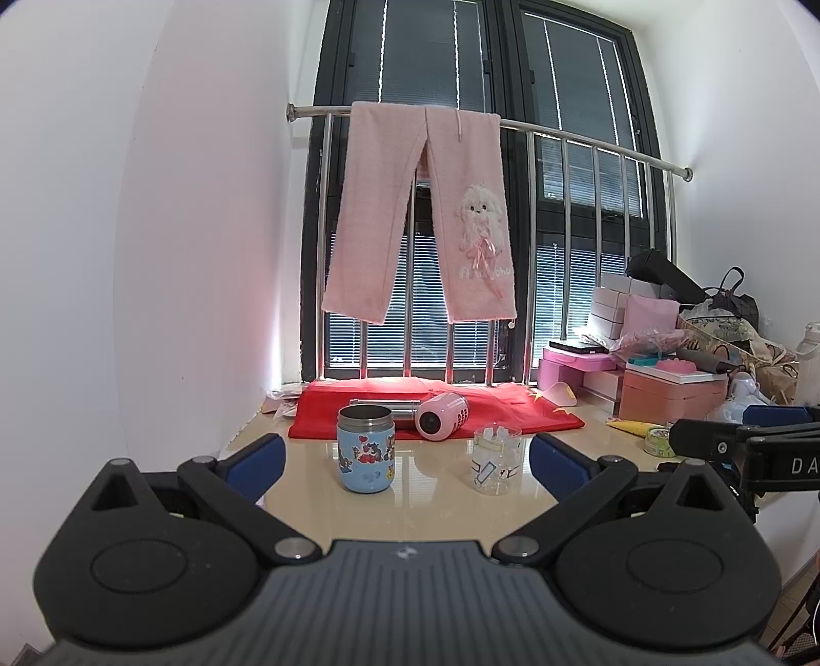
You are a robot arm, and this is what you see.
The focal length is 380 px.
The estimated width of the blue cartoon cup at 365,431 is 7.6 centimetres.
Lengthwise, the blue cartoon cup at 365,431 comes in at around 12.7 centimetres.
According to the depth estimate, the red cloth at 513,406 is 92.9 centimetres from the camera.
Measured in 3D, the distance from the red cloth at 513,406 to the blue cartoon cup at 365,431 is 54.8 centimetres.
